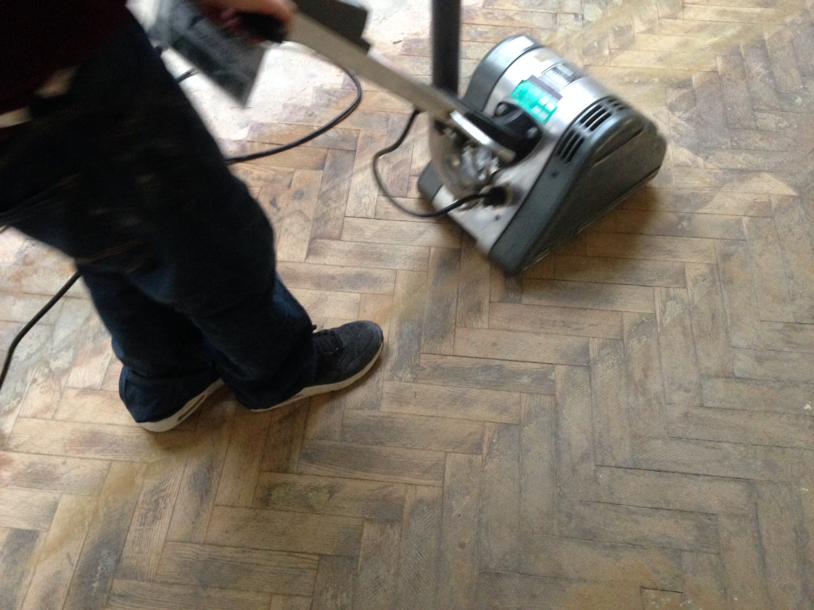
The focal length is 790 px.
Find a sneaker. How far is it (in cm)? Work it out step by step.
Location: (342, 359)
Edge pixels: (252, 409), (378, 326)
Span in pixels = √((378 - 252)² + (409 - 326)²) = 151 px
True span ≈ 28.2 cm
Depth = focal length · true span / span in pixels = 790 · 28.2 / 151 = 147.5 cm
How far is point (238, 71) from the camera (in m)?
0.980
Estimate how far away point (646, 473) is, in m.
1.409
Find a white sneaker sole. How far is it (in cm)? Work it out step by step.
Location: (328, 385)
Edge pixels: (255, 411), (383, 347)
Span in pixels = √((383 - 255)² + (411 - 347)²) = 143 px
True span ≈ 27.0 cm
Depth = focal length · true span / span in pixels = 790 · 27.0 / 143 = 149.2 cm
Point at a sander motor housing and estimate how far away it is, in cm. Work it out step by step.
Location: (560, 159)
Edge pixels: (497, 262), (589, 79)
Span in pixels = √((589 - 497)² + (262 - 79)²) = 205 px
True span ≈ 37.7 cm
Depth = focal length · true span / span in pixels = 790 · 37.7 / 205 = 145.3 cm
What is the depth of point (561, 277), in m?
1.596
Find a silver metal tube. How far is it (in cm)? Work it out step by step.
Location: (373, 68)
Edge pixels: (291, 24), (465, 112)
Span in pixels = √((465 - 291)² + (112 - 24)²) = 195 px
True span ≈ 28.2 cm
Depth = focal length · true span / span in pixels = 790 · 28.2 / 195 = 114.2 cm
